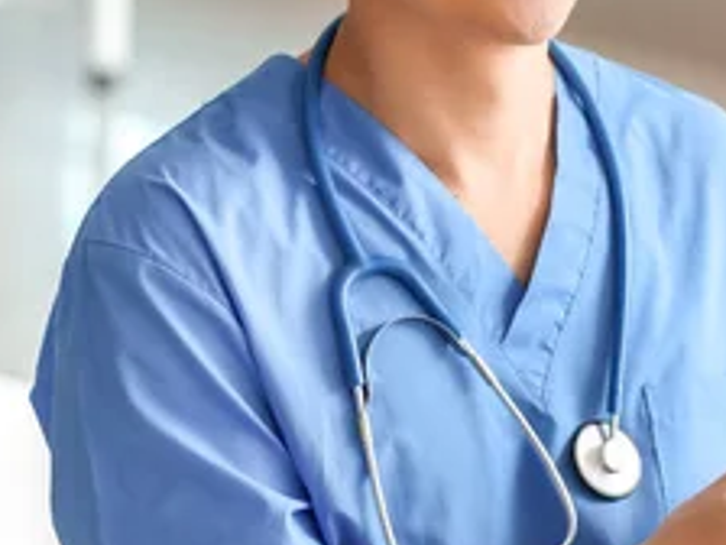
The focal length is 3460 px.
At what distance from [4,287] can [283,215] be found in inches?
123

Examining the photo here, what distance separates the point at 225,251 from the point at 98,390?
0.09 meters

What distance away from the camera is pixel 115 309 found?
165 centimetres

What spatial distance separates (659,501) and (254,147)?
10.7 inches

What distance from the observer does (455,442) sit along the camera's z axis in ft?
5.61

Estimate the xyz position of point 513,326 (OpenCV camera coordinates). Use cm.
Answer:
(8, 3, 175)

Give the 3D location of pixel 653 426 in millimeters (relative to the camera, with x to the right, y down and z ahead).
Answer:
(149, 79, 1776)

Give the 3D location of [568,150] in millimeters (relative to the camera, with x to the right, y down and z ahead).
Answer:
(109, -64, 1824)

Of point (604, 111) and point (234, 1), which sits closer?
point (604, 111)

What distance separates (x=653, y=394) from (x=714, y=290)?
9 centimetres

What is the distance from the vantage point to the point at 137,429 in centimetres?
163

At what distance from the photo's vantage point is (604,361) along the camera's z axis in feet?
5.82

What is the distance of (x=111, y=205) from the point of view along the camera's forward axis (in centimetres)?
168

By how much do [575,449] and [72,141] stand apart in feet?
12.4

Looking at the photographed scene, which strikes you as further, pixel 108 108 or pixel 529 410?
pixel 108 108

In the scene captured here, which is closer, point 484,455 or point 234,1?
point 484,455

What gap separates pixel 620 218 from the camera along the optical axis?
1.80m

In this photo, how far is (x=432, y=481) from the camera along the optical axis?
1.70 meters

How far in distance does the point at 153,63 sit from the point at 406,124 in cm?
411

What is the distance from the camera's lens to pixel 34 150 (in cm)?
540

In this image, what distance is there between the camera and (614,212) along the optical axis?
181 centimetres
